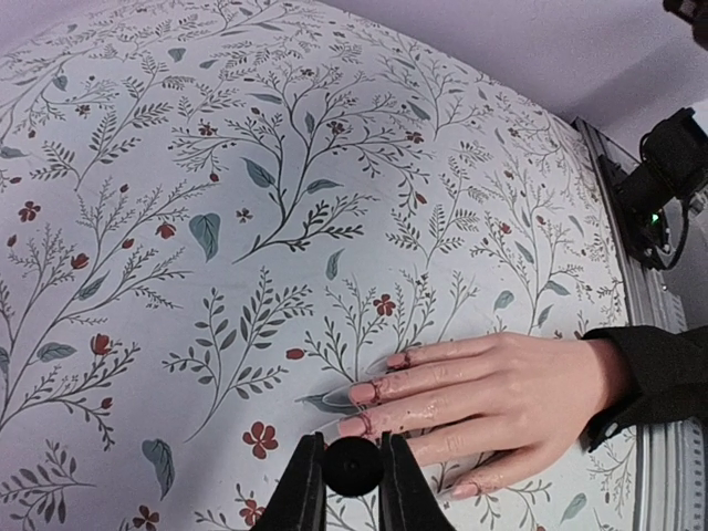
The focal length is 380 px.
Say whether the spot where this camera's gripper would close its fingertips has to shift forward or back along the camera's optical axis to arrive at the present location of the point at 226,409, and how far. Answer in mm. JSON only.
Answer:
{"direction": "forward", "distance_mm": 69}

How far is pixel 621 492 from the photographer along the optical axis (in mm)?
190

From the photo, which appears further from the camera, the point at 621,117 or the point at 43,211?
the point at 621,117

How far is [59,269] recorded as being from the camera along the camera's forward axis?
169mm

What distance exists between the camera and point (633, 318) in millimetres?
295

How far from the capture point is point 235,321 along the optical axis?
18.9 cm

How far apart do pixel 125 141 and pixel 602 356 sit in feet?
1.18

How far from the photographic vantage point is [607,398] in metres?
0.19

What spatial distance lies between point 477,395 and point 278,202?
0.544ft

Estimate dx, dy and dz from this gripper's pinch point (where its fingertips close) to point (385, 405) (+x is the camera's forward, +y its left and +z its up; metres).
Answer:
(0.066, -0.015, -0.013)

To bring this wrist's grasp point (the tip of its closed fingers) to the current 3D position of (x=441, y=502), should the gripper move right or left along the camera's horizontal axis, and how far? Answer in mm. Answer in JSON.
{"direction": "right", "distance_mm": 47}

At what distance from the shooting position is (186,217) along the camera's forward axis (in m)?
0.21

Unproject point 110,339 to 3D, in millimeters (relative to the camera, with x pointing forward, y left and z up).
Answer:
(161, 122, -40)

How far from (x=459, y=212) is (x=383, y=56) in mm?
246

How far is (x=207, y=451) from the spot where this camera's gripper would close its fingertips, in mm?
93

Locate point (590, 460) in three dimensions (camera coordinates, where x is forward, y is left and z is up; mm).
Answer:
(199, -166, -139)

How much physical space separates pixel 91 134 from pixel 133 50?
0.14m

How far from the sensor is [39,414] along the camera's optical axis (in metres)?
0.13

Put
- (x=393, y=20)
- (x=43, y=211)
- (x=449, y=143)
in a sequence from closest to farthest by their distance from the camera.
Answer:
(x=43, y=211)
(x=449, y=143)
(x=393, y=20)

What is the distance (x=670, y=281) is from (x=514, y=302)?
0.31 m

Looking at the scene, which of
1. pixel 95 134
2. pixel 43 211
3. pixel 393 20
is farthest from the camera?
pixel 393 20

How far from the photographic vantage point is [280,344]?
0.621 ft

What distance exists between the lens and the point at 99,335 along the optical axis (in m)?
0.16

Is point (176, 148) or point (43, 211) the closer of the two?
point (43, 211)

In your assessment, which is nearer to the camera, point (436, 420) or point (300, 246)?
point (436, 420)

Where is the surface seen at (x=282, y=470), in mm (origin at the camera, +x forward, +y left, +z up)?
(155, 32, -98)

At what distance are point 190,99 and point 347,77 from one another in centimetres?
16.3
